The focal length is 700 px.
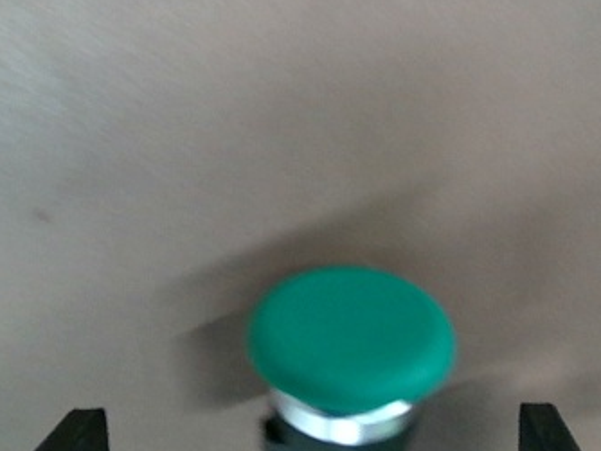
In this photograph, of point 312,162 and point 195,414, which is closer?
point 312,162

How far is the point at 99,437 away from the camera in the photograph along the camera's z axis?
0.155 m

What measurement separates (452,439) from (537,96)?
8.5 centimetres

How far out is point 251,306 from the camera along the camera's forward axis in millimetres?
163

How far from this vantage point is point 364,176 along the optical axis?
5.77 inches

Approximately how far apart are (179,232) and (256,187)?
21mm

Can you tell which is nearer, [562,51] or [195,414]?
[562,51]

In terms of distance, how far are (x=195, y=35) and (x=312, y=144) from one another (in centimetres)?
3.2

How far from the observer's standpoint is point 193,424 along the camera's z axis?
0.177 m

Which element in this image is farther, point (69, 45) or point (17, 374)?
point (17, 374)

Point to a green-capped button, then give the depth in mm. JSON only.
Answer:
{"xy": [353, 340], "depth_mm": 129}

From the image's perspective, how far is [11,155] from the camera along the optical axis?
15.6cm

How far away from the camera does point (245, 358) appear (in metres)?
0.168

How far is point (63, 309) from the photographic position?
16.9 cm

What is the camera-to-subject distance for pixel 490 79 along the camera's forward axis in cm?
13.5

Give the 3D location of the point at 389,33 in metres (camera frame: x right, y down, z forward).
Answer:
(0.018, -0.038, 0.134)

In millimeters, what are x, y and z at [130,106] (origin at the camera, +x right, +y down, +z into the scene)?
(-35, -25, 148)

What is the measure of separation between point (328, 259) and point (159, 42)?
0.191 ft
